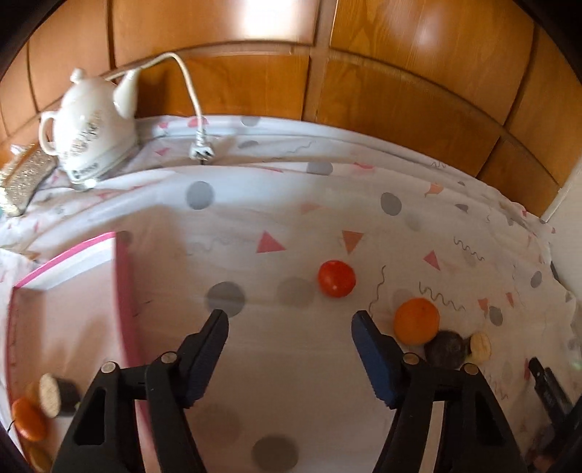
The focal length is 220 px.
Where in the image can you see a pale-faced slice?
[479,346]

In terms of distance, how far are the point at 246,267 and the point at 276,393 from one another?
3.98 inches

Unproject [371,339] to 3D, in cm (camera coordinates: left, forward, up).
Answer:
(-3.4, 8.5, -3.6)

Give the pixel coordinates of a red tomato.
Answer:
(336, 278)

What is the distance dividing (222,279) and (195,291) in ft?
0.08

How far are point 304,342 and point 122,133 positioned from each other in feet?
1.22

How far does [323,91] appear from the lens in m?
0.28

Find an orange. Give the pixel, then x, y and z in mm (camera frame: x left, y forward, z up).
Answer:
(416, 320), at (-96, 144, -51)

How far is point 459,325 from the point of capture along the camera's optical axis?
0.17 m

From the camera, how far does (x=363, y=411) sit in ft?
0.41

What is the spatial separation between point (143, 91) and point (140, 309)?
38.7 cm

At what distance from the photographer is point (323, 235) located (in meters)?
0.22

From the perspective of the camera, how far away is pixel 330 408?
125 mm

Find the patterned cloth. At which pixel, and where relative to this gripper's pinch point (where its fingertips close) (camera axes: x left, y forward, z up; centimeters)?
[291,226], offset (-0.2, 8.6, 6.1)

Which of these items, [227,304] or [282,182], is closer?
[227,304]

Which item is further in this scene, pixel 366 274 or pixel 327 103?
pixel 327 103

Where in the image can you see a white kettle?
(91,124)

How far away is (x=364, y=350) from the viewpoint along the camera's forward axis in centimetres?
8.9

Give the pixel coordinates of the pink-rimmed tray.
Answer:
(69, 255)

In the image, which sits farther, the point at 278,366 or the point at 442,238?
the point at 442,238

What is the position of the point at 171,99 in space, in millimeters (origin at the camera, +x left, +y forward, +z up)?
(207, 284, 271)

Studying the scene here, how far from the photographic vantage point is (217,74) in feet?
0.84

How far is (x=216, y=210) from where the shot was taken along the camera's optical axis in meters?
0.21
